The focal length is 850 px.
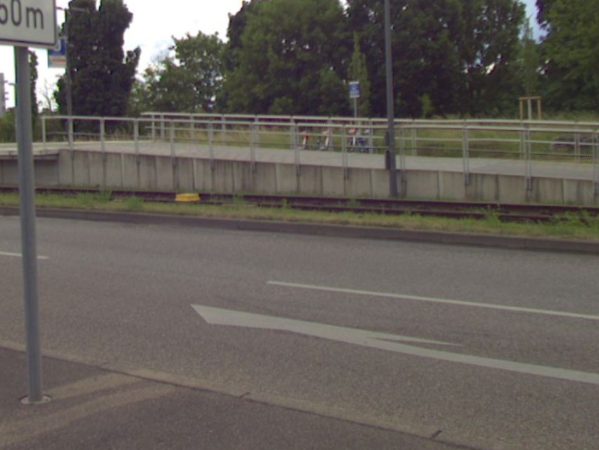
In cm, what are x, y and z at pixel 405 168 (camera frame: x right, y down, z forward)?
(217, -115, 1832)

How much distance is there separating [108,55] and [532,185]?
142 feet

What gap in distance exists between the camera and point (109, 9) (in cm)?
5480

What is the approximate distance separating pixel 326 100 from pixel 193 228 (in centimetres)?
3051

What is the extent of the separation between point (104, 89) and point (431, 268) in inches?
2007

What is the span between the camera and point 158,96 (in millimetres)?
41620

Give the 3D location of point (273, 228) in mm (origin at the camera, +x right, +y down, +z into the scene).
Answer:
(-386, 49, 12064)

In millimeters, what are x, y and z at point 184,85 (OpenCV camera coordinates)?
(-5849, -6853, 42723)

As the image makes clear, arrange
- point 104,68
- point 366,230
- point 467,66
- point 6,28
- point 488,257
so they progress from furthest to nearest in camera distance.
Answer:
1. point 104,68
2. point 467,66
3. point 366,230
4. point 488,257
5. point 6,28

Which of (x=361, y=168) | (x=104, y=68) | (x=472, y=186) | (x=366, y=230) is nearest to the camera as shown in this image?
(x=366, y=230)

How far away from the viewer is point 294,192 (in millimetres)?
19733

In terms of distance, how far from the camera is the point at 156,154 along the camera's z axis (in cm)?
2251

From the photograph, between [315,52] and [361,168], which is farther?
[315,52]

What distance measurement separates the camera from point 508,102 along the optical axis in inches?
1734

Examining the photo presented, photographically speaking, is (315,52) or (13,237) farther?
(315,52)

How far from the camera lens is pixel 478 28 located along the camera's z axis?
153ft

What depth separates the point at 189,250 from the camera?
1042 cm

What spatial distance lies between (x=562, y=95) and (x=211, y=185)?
2500 centimetres

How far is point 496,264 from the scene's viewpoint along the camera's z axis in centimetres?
938

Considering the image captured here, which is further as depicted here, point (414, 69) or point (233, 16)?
point (233, 16)

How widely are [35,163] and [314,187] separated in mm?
9123

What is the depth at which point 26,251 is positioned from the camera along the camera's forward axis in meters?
10.3

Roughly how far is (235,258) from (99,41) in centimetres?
4857
